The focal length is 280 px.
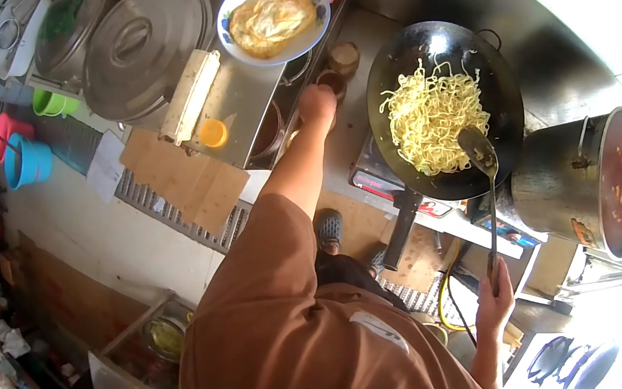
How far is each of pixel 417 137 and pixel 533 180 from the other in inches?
13.61

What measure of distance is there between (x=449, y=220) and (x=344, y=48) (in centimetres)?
58.3

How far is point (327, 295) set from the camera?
0.52m

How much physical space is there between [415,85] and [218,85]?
1.387 feet

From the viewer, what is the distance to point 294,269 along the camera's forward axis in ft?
0.91

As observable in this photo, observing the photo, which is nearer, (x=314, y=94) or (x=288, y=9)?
(x=288, y=9)

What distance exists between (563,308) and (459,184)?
1064mm

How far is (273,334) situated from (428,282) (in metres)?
1.30

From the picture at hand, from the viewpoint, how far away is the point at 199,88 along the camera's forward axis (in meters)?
0.35

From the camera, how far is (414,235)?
1.32m

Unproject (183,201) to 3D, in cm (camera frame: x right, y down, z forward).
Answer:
(-64.6, 4.1, 132.9)

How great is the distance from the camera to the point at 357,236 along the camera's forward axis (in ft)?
4.21

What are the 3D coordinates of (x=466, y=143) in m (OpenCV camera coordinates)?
(0.286, -0.092, 0.458)

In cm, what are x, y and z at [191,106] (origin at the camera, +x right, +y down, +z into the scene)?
(-16.7, -11.8, 35.2)

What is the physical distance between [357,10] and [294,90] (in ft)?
1.19

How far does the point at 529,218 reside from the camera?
61.2 cm

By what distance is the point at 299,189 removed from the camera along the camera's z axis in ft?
1.35

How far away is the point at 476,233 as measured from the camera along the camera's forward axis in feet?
2.65

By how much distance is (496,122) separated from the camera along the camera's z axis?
0.54 metres
